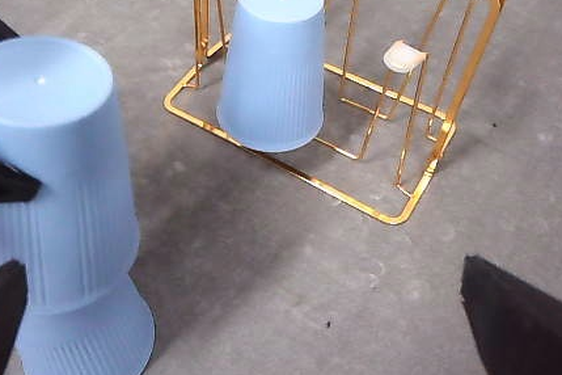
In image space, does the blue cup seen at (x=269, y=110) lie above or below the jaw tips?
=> above
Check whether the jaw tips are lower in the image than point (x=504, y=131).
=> yes
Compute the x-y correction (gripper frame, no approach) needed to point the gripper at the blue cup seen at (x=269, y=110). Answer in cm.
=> right: 1.8 cm; down: 6.1 cm
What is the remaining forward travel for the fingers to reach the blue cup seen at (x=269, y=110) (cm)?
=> ~28.6 cm
